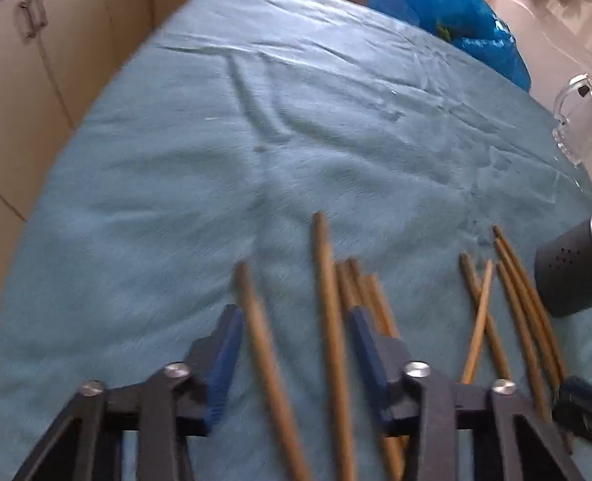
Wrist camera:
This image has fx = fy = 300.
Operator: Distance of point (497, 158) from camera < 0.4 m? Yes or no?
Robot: yes
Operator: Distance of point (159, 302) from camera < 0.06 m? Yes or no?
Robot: no
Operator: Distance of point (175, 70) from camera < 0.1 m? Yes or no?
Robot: no
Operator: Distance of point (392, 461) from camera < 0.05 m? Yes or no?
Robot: no
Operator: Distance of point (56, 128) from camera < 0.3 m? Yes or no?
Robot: no
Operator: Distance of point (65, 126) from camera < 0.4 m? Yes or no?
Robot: no
